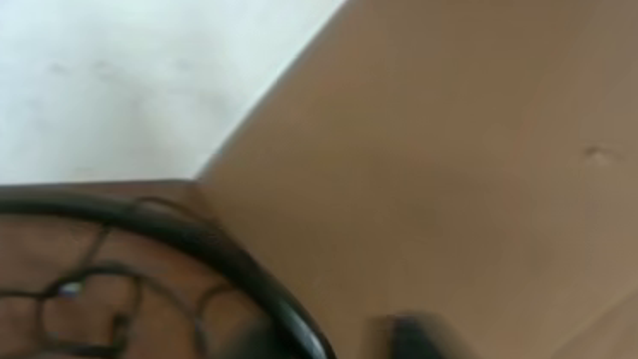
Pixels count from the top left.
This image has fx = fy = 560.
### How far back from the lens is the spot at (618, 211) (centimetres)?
I'd estimate 50.3 centimetres.

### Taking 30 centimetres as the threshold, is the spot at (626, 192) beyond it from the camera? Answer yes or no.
yes

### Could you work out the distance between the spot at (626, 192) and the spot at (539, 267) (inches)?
I'd say 4.2 inches.

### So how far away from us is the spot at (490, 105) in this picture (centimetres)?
Roughly 55.5 centimetres from the viewpoint.

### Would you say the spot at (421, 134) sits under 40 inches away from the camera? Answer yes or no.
yes

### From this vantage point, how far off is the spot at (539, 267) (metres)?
It's roughly 0.536 metres from the lens.

